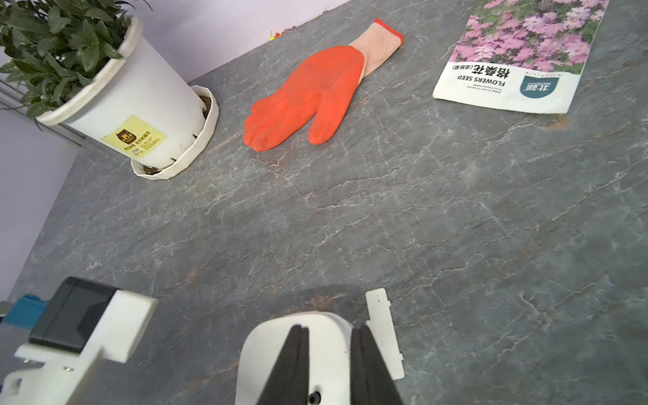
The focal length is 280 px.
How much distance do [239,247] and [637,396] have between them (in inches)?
12.17

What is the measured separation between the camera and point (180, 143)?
403 millimetres

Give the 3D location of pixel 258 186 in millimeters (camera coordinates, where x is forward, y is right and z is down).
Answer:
(335, -78, -19)

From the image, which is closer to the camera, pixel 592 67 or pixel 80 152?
pixel 592 67

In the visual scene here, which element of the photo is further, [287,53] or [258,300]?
[287,53]

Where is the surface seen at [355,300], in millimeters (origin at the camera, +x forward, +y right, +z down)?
(235, 27, 75)

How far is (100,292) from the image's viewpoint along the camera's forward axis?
0.140 m

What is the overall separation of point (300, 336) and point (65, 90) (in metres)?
0.374

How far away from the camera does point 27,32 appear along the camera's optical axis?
0.900 feet

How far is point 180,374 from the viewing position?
10.90 inches

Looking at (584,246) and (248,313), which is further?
(248,313)

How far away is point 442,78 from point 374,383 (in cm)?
29.0

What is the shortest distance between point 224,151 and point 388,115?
23.3cm

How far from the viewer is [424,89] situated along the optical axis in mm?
292

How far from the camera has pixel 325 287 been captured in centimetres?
25.0

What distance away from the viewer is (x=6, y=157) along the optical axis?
0.536 metres

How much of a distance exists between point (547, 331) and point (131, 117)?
452mm

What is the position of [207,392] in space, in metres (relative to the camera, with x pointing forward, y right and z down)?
(0.258, -0.104, 0.157)

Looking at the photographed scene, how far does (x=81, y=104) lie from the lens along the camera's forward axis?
0.299m

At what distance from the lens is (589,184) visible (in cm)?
19.8

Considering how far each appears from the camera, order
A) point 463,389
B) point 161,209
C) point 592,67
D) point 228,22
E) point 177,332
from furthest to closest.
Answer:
point 228,22, point 161,209, point 177,332, point 592,67, point 463,389

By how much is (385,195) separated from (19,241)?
679 mm

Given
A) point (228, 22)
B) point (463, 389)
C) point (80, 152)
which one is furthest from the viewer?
point (80, 152)
